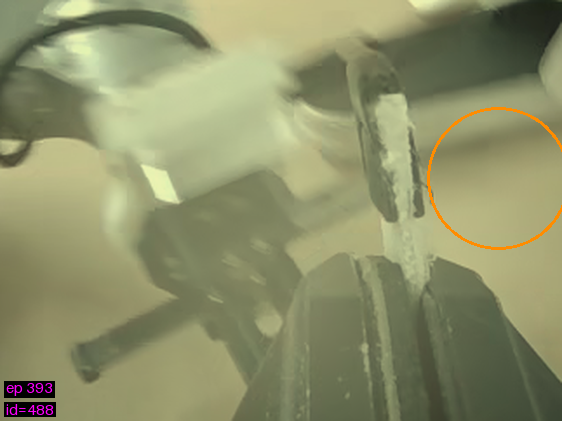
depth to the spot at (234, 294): 22.6 centimeters
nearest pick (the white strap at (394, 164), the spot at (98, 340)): The white strap at (394, 164)
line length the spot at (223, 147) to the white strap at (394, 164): 11.1 centimeters
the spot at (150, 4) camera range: 27.0 centimeters
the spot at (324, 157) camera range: 32.8 centimeters
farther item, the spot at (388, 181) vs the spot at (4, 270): The spot at (4, 270)
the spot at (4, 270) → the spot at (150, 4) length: 16.1 centimeters
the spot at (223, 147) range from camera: 19.0 centimeters
